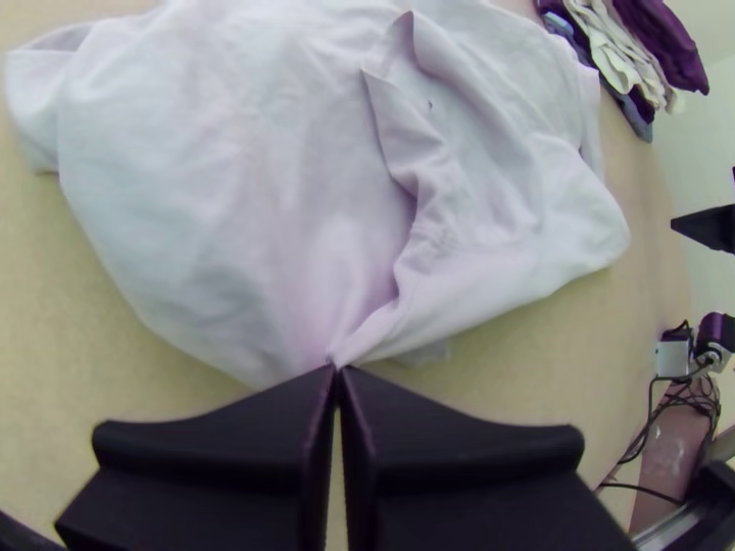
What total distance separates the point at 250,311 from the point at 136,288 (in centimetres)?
5.1

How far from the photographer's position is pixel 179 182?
0.12 meters

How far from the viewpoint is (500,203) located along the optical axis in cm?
23.9

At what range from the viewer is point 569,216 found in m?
0.27

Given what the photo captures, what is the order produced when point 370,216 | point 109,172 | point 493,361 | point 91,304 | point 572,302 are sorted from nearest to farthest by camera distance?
point 109,172 → point 91,304 → point 370,216 → point 493,361 → point 572,302

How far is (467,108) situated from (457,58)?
1.56 inches

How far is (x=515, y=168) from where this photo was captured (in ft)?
0.80

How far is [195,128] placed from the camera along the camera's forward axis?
0.12 meters

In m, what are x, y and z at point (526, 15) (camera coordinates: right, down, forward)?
(0.240, -0.373, 0.368)

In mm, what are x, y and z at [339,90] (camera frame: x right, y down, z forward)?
(-15, -110, 187)

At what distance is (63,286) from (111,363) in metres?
0.05

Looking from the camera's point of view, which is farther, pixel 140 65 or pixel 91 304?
pixel 91 304

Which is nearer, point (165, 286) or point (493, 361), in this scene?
point (165, 286)

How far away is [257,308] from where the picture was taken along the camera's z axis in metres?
0.14

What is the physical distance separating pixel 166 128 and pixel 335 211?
9.9cm

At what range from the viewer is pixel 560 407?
271mm

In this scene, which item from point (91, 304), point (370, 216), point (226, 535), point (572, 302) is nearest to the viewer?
point (226, 535)

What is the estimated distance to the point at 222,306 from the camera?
13.1cm

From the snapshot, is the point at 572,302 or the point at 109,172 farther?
the point at 572,302

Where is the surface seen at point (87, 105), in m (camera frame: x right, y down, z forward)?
(-0.112, -0.072, 0.097)

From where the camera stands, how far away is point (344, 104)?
0.624 ft

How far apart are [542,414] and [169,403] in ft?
0.92

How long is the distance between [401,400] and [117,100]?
0.493 ft
